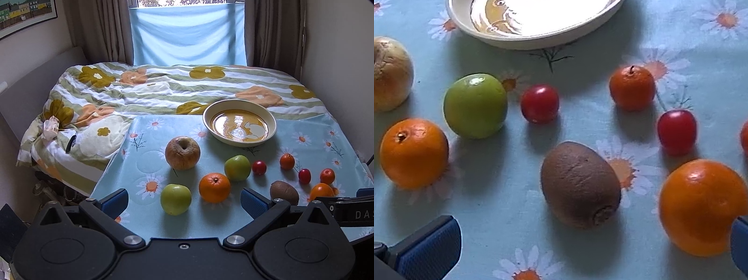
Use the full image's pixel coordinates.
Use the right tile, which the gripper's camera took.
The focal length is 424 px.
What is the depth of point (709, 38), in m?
0.38
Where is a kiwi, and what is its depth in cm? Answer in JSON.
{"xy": [580, 183], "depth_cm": 27.3}
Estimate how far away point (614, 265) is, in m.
0.27
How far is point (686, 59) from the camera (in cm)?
37.1
